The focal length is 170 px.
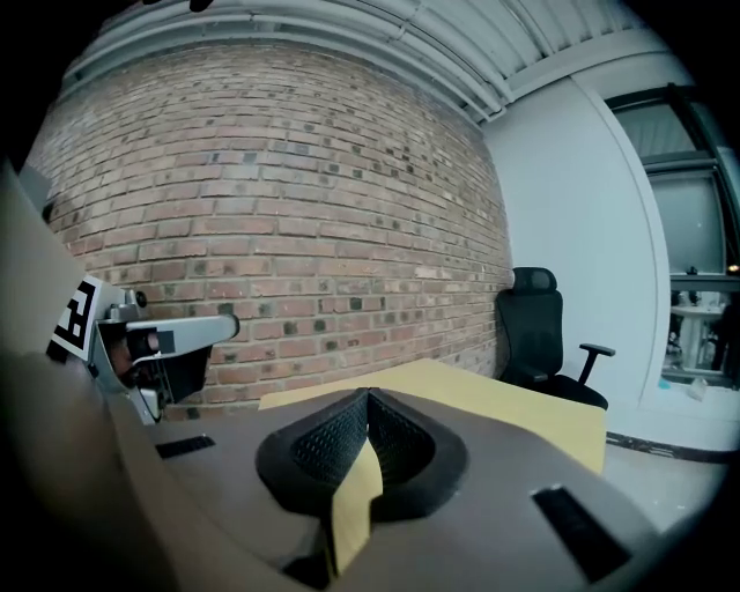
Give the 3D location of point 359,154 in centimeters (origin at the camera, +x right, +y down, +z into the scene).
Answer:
(-4.4, -56.1, 54.1)

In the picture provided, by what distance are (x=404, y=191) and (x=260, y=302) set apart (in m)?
0.662

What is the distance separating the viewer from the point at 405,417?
7.1cm

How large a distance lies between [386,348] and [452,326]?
0.372 meters

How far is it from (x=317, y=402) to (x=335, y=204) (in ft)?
1.879

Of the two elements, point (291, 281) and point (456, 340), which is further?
point (456, 340)

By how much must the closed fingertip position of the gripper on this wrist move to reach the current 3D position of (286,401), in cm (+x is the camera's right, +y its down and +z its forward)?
(-21.6, 20.9, 29.1)

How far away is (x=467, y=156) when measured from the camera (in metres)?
0.882

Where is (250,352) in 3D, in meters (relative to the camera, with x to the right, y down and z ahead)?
(-0.330, 0.136, 0.414)

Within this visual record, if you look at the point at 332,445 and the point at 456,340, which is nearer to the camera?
the point at 332,445

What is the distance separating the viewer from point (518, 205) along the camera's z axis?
1.008 meters

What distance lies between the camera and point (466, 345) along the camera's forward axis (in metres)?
0.835

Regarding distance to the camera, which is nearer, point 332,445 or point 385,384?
point 332,445

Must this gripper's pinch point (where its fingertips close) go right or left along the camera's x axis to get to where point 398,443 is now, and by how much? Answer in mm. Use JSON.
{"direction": "right", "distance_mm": 21}

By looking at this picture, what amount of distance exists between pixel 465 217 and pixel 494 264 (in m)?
0.382

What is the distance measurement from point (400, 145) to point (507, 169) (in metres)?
1.136

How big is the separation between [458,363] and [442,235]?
25.07 inches

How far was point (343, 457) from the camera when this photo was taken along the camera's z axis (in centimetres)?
7.7

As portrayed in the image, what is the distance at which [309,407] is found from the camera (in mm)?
79

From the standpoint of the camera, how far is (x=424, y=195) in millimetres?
687

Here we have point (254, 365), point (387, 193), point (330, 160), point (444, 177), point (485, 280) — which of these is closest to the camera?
point (254, 365)

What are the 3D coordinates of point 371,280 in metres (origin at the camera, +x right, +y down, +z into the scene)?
(0.004, -0.074, 0.578)

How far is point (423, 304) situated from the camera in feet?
2.248

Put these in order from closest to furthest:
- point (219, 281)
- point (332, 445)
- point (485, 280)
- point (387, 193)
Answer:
1. point (332, 445)
2. point (219, 281)
3. point (387, 193)
4. point (485, 280)

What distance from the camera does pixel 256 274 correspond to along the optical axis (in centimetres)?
41.9

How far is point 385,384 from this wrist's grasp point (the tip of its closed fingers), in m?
0.436

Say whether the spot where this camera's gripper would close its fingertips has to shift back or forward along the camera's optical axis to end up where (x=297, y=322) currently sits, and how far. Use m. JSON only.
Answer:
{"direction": "forward", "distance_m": 0.368}
